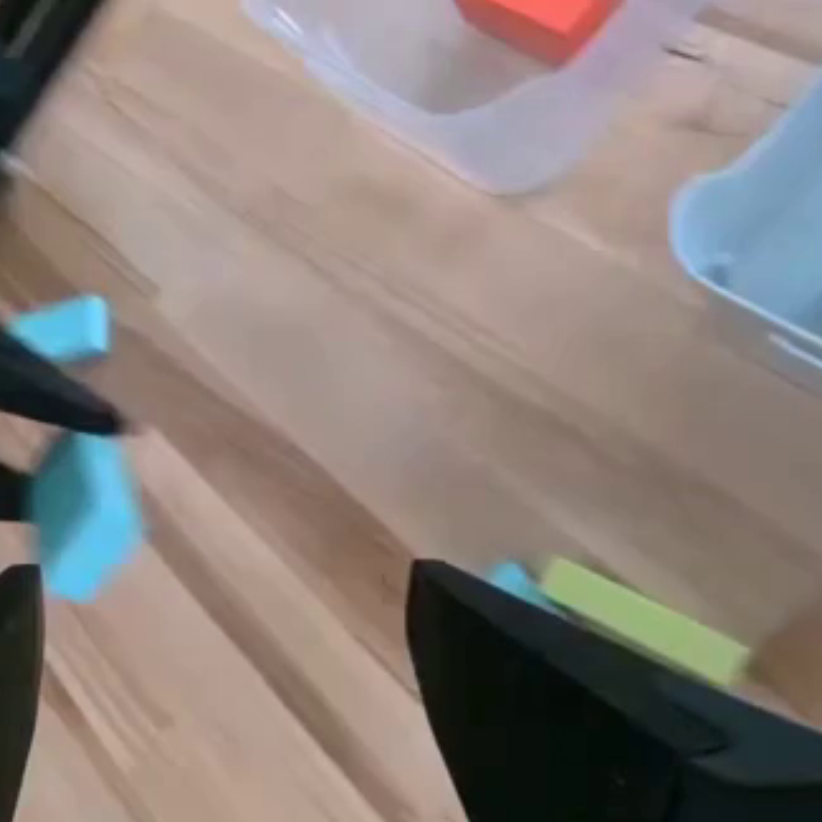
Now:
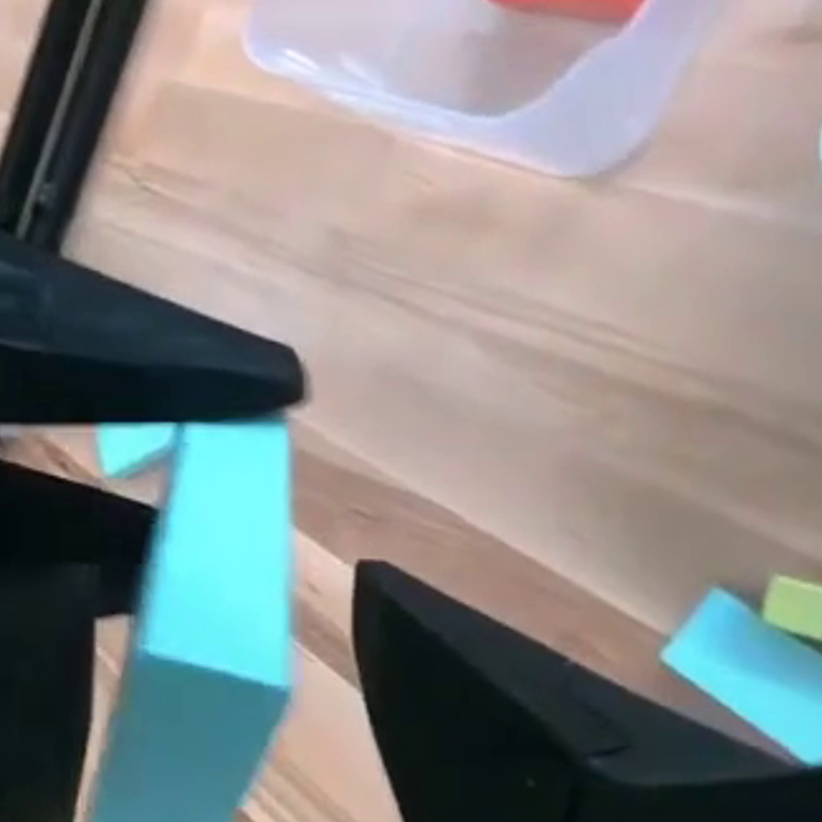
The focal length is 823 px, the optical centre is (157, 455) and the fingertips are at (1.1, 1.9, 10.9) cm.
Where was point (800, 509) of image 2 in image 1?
[588, 510]
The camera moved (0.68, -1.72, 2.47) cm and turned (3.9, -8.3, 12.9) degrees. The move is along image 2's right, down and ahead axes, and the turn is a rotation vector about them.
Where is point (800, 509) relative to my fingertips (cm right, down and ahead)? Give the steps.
Match in image 1: (588, 510)
Lens distortion: small
Corrected for the turn = (588, 510) rotated by (-3.9, 8.3, -12.9) degrees = (763, 452)
Shift in y = 452 - 509 = -57 px
Pixels from centre = 452 - 455 = -3 px
Depth = (focal length × move down - pixels from centre × move ahead) / shift = (823 × (-1.72) - (-3) × 2.47) / (-57) = (-1415.56 - (-7.41)) / (-57) = -1408.15 / (-57) = 24.7 cm
Right of the camera ≈ 19.5 cm
Down from the camera ≈ 1.6 cm
From the fingertips = (right, down, depth) - fingertips = (19.5, 1.6, 24.7) - (1.1, 1.9, 10.9) = (18.4, -0.3, 13.8) cm
Between the fingers? no
